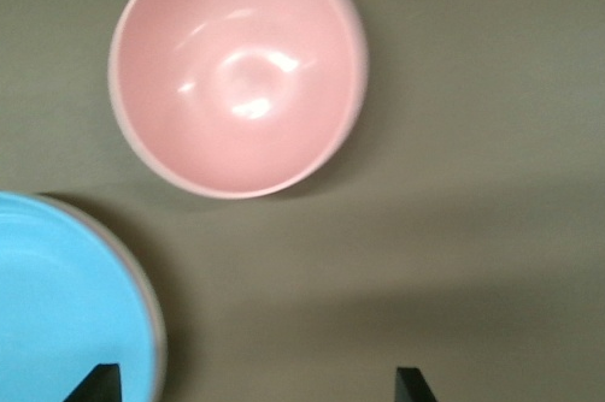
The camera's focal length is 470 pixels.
Getting the TCP in line with the small pink bowl near (x=238, y=64) takes 2.3 centimetres to the left and 13.5 centimetres up.
The lateral shift required before the jaws line up with the blue dish near (x=13, y=327) is 17.7 centimetres to the left.
The gripper's remaining advance to be level with the blue dish near (x=13, y=327) is 14.8 centimetres.
Relative to the camera, the small pink bowl near (x=238, y=64) sits at a depth of 29.2 centimetres.
